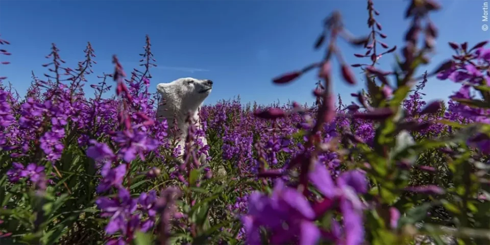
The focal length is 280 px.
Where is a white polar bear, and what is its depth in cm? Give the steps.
Location: (182, 105)
Endpoints: (181, 153), (185, 77)
Size in the image = sqrt((185 - 181)**2 + (153 - 77)**2) = 76 px
True size ~ 62.0 cm
Depth = focal length * true size / size in the image = 280 * 62.0 / 76 = 228.4 cm
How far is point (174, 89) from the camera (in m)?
2.311
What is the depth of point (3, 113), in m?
0.917
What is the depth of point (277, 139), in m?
0.888
